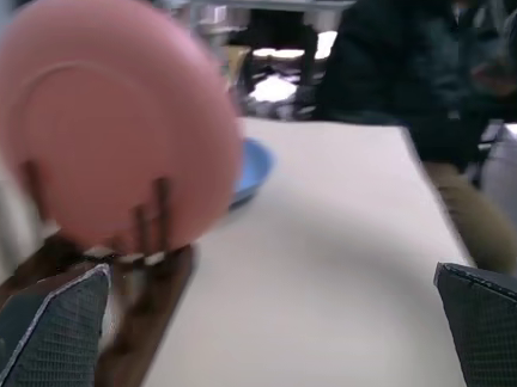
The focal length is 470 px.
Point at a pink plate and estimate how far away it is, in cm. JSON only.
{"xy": [104, 94], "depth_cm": 29.5}
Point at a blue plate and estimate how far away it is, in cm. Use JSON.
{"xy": [259, 160], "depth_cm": 51.6}
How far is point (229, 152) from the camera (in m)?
0.309
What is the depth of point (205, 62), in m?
0.286
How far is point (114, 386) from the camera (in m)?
0.261
